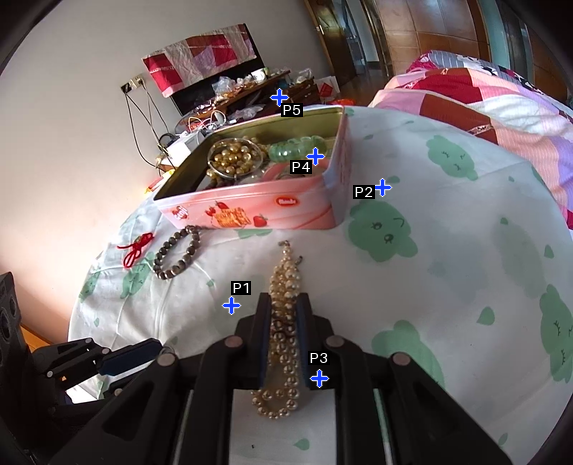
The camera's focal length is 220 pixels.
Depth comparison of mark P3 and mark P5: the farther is mark P5.
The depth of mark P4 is 20.4 centimeters.
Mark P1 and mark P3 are 10.0 centimeters apart.
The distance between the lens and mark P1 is 15.1 centimeters.
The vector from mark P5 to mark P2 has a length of 162.4 centimeters.
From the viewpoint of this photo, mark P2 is 16.9 centimeters away.
